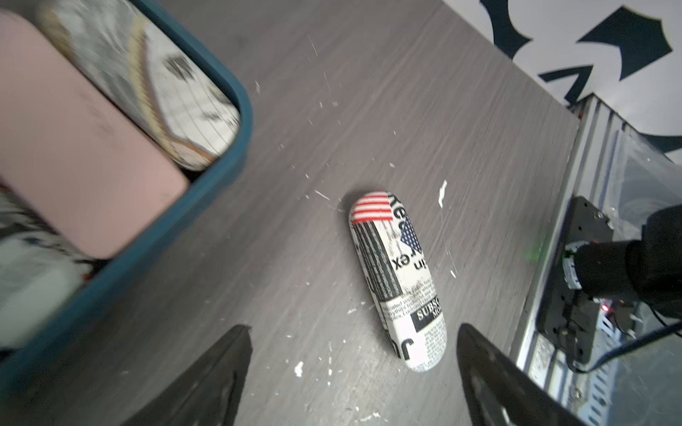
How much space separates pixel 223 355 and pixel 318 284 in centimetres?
15.6

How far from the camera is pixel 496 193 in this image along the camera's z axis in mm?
323

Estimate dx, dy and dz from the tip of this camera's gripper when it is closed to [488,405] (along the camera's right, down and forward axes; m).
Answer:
(0.046, 0.012, -0.017)

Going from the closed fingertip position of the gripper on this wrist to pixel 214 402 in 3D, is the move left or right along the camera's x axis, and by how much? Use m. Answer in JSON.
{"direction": "left", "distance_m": 0.042}

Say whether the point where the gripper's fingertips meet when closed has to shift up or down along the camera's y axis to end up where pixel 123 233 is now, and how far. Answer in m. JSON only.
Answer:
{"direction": "up", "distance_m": 0.034}

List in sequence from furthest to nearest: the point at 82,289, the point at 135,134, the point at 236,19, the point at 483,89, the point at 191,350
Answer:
the point at 483,89, the point at 236,19, the point at 191,350, the point at 135,134, the point at 82,289

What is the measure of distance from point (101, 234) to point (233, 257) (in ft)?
0.302

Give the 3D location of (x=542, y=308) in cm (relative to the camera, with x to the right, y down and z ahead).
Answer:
(23.6, 11.7, 28.8)

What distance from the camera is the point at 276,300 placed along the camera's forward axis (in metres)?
0.220

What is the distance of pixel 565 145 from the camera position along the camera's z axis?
38.7cm

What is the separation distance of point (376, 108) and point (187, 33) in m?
0.203

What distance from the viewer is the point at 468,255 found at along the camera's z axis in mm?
287

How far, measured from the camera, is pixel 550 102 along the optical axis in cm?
40.7

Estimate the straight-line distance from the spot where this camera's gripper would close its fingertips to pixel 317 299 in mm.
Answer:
142

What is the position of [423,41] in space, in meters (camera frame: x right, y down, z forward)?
(0.115, -0.234, 0.363)

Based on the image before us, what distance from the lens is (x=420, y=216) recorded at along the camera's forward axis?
0.929 feet

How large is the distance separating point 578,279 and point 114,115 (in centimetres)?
48.2

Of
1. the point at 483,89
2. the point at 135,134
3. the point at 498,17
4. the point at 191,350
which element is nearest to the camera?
the point at 135,134

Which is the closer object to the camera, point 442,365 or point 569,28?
point 442,365

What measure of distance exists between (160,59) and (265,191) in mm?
124

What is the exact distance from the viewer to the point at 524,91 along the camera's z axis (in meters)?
0.395

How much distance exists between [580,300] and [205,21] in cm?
54.4

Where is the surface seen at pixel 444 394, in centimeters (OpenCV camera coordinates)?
(9.7, 17.9, 23.9)

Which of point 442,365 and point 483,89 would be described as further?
point 483,89

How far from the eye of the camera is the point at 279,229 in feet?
0.779

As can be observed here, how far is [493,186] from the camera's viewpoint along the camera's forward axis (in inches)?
12.80
